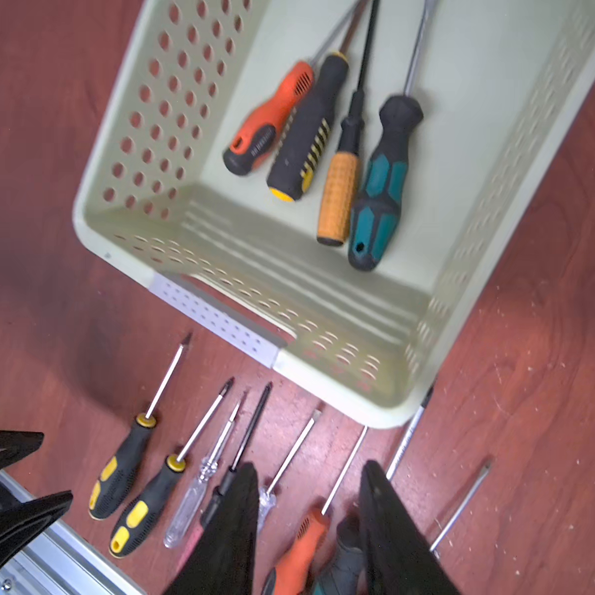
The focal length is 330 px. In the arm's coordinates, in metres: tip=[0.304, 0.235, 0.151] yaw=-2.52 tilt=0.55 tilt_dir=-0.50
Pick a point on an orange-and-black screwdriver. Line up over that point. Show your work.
Orange-and-black screwdriver: pixel (250, 147)
Where the gripper would land: (349, 420)
Gap right in the picture ≈ -0.079 m
Gap up in the picture ≈ 0.147 m
Picture right, in the arm's axes = (cos(yaw), sin(yaw)) = (cos(-2.52), sin(-2.52)) = (-0.813, -0.582)
Picture up, in the arm's axes = (-sin(yaw), cos(yaw)) = (0.582, -0.813)
Move = gap right * picture right + gap up * picture up = -0.079 * (-0.813, -0.582) + 0.147 * (0.582, -0.813) = (0.150, -0.074) m
Target = tip + move = (0.304, 0.235) + (0.150, -0.074) = (0.454, 0.161) m
Length of the move = sqrt(0.150^2 + (-0.074)^2) = 0.167 m
Lined up before moving (within 0.02 m)? 0.167 >= 0.02, so no
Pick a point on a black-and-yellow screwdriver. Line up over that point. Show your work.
Black-and-yellow screwdriver: pixel (141, 515)
Where the gripper would land: (349, 420)
Gap right in the picture ≈ -0.172 m
Gap up in the picture ≈ -0.106 m
Picture right, in the arm's axes = (cos(yaw), sin(yaw)) = (cos(-2.52), sin(-2.52)) = (-0.813, -0.582)
Picture up, in the arm's axes = (-sin(yaw), cos(yaw)) = (0.582, -0.813)
Move = gap right * picture right + gap up * picture up = -0.172 * (-0.813, -0.582) + (-0.106) * (0.582, -0.813) = (0.078, 0.186) m
Target = tip + move = (0.304, 0.235) + (0.078, 0.186) = (0.382, 0.421) m
Length of the move = sqrt(0.078^2 + 0.186^2) = 0.202 m
Lined up before moving (within 0.02 m)? 0.202 >= 0.02, so no
